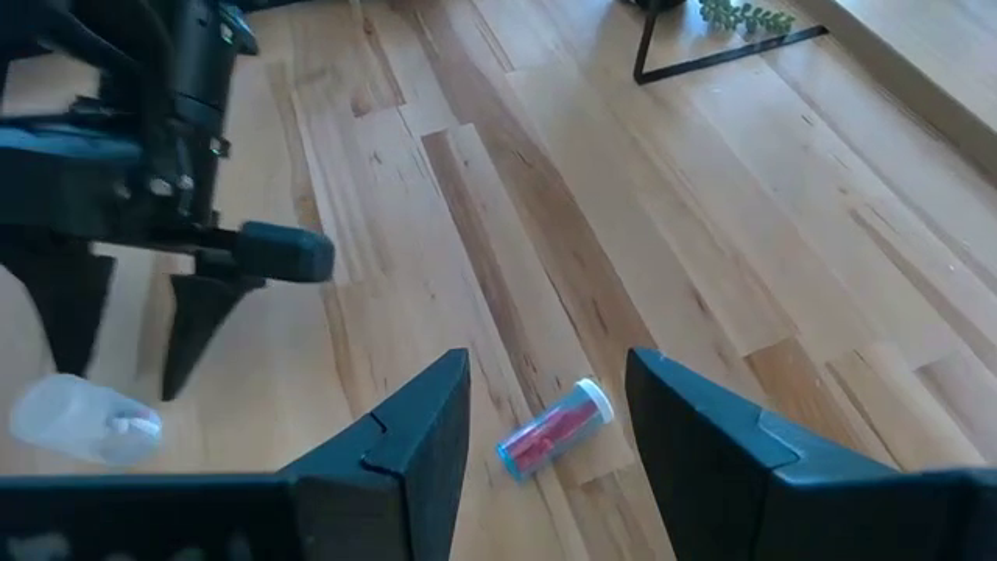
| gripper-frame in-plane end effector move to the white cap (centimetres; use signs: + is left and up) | -3.1, -9.4 |
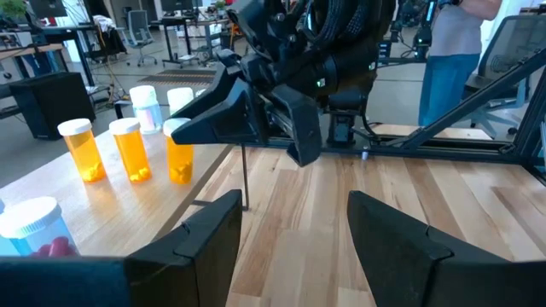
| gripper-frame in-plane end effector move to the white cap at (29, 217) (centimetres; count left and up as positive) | +14.5, -2.7 |
